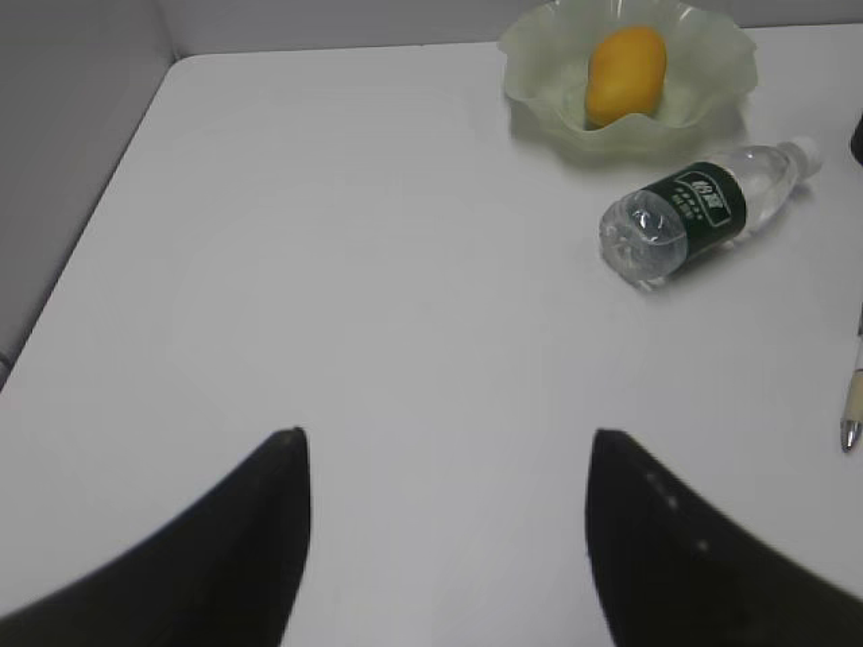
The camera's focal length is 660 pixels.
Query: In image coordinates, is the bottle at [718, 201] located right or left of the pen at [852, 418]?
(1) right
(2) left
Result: 2
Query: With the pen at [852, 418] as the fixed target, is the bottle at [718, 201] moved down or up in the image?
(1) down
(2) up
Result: 1
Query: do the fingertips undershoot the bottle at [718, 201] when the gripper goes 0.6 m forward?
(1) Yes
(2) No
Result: 2
